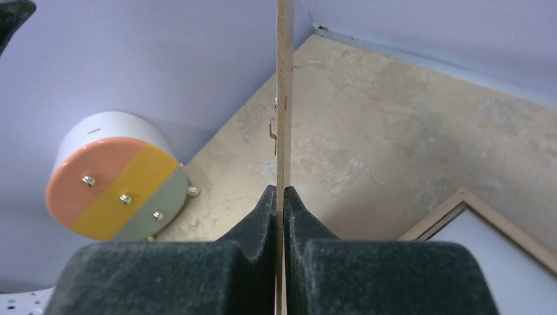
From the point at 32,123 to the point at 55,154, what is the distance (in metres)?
0.078

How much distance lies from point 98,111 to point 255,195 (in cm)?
38.1

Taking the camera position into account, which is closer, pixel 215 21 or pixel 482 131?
pixel 482 131

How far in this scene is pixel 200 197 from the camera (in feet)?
2.154

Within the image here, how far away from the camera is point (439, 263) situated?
33mm

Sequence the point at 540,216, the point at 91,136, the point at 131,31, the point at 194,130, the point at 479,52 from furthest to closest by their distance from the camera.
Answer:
the point at 194,130, the point at 131,31, the point at 91,136, the point at 479,52, the point at 540,216

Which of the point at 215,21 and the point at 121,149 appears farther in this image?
the point at 215,21

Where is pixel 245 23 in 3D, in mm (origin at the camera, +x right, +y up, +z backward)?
(-91, 335, -683)

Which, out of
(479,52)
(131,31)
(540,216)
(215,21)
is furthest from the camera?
(215,21)

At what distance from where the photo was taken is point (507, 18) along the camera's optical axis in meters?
0.377

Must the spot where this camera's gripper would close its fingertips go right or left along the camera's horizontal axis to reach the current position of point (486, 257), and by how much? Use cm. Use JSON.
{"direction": "right", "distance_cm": 25.0}

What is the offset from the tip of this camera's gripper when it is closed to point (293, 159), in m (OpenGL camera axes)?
(0.022, 0.020, -0.426)

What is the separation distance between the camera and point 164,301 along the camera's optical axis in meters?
0.030

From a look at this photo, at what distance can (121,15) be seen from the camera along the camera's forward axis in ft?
1.776

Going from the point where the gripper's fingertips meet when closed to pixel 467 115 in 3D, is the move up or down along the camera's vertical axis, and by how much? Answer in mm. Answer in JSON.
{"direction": "up", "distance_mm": 88}

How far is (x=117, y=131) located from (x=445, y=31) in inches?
24.02

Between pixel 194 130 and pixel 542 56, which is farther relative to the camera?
pixel 194 130

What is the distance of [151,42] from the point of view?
23.29 inches

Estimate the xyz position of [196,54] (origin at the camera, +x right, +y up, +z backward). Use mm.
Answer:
(-201, 250, -655)

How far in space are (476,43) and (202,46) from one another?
0.540 meters

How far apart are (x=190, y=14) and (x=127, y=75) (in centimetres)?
18.7

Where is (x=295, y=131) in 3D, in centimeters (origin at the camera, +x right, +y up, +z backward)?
(2.4, 6.6, -61.1)

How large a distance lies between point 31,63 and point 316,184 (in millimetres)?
555

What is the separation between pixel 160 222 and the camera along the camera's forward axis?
62.3 centimetres

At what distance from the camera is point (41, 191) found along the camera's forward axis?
0.618m

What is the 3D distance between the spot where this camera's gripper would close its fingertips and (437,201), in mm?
342

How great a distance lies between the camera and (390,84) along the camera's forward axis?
54.8 centimetres
